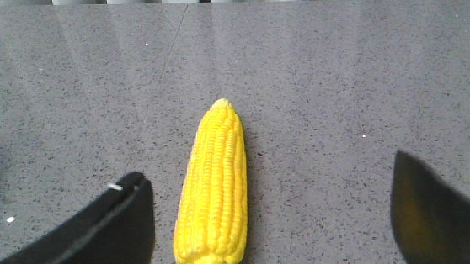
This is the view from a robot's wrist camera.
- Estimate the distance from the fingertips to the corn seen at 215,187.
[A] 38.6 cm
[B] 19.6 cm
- B
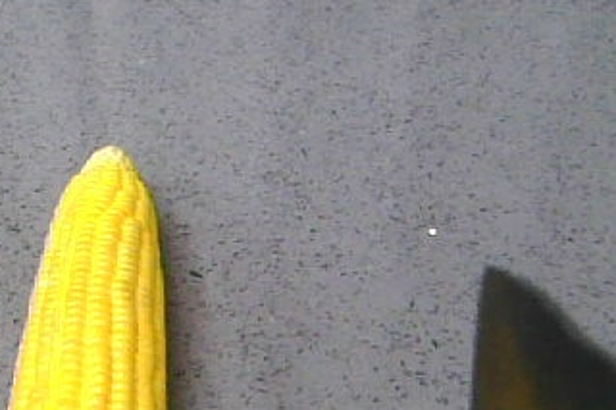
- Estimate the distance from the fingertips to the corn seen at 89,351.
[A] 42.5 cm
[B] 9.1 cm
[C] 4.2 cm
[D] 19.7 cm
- D
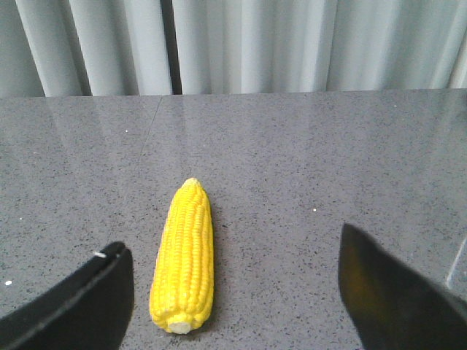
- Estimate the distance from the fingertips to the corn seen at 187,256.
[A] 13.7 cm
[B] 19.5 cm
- B
